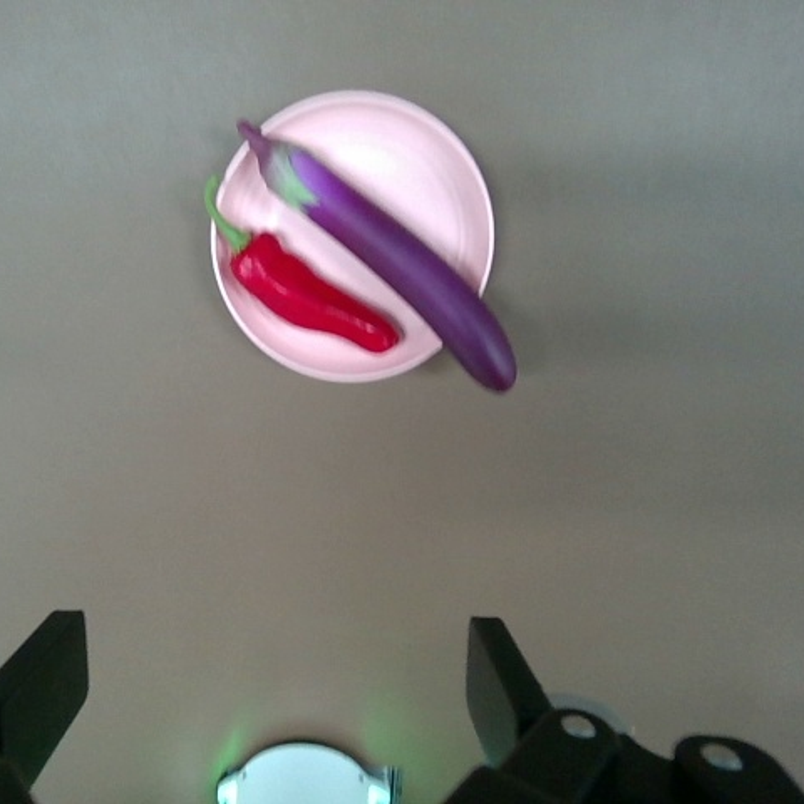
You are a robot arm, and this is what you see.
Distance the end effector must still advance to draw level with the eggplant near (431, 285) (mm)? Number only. 281
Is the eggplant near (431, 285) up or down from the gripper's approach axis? up
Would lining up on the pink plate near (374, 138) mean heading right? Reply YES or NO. YES
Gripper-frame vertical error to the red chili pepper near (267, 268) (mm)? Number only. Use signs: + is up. +134
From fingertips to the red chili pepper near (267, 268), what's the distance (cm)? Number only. 32.8
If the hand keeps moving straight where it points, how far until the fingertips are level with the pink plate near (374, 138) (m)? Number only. 0.302
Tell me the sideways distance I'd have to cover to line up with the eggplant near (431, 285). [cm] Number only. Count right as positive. +8.5
